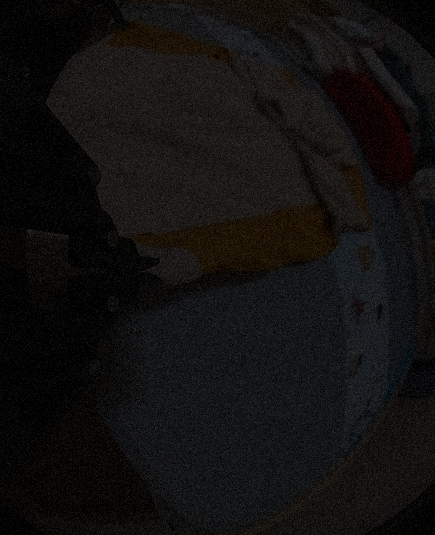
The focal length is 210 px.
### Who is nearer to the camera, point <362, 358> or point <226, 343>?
point <226, 343>

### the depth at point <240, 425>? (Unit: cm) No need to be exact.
23

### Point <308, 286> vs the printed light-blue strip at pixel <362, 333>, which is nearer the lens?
point <308, 286>

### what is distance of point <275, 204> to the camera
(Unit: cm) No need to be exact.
29

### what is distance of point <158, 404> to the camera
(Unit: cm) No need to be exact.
20

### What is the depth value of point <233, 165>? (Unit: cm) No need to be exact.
27

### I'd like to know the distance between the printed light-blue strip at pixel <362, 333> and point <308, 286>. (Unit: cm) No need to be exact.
24

